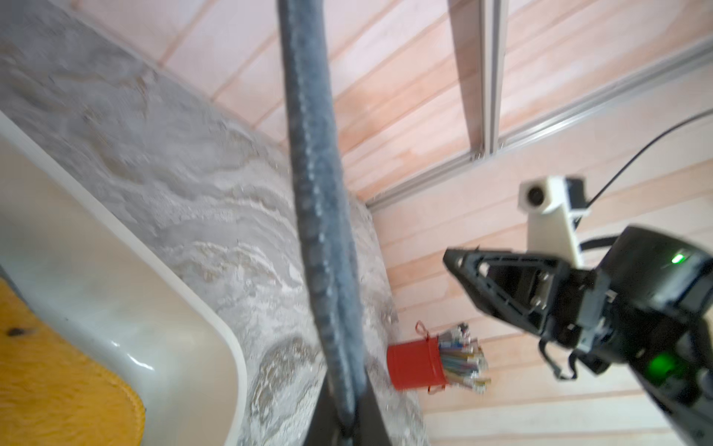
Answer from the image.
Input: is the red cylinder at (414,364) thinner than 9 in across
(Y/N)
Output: Y
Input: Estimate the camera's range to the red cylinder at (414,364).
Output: Somewhere near 20.1 in.
